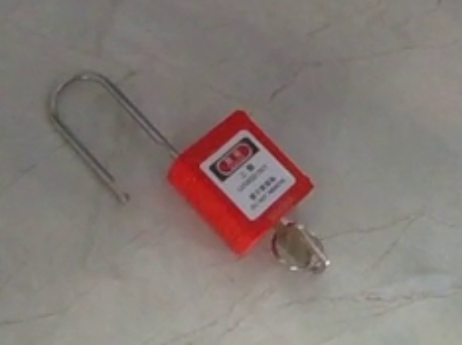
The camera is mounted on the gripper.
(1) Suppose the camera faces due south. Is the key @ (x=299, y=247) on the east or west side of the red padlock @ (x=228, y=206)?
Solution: west
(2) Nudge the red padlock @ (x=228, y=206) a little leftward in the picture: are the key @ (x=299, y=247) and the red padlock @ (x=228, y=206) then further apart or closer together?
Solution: further apart
